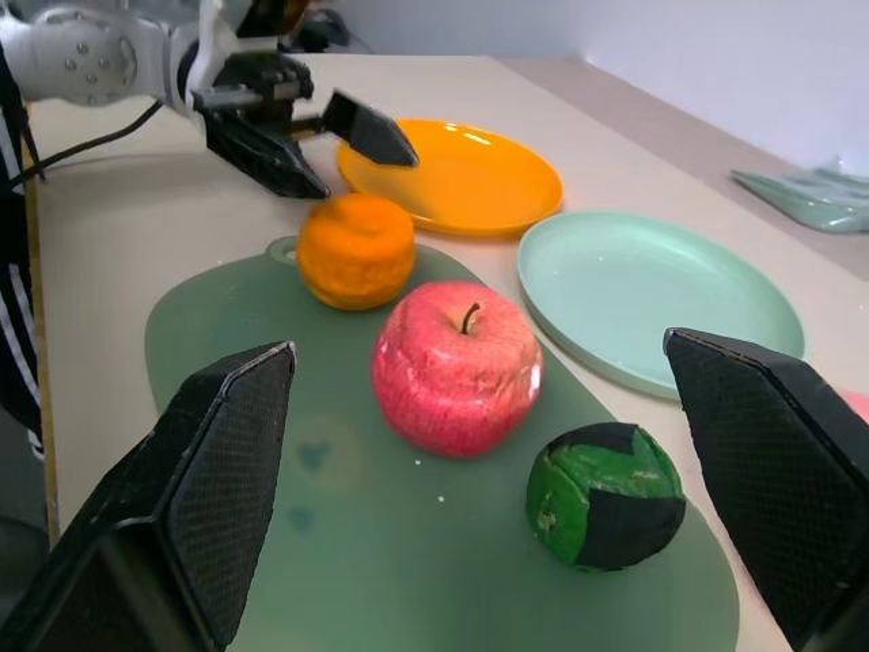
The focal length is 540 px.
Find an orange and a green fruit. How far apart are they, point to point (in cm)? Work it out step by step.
Orange: pixel (355, 250), depth: about 28.9 cm
Green fruit: pixel (604, 505), depth: about 19.7 cm
Gap across the image: about 14.9 cm
Depth gap = 28.9 - 19.7 = 9.2 cm
Total distance = sqrt(gap across the image^2 + depth gap^2) = sqrt(14.9^2 + 9.2^2) = 17.5 cm
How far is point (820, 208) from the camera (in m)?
0.542
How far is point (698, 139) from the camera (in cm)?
69.5
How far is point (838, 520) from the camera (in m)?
0.060
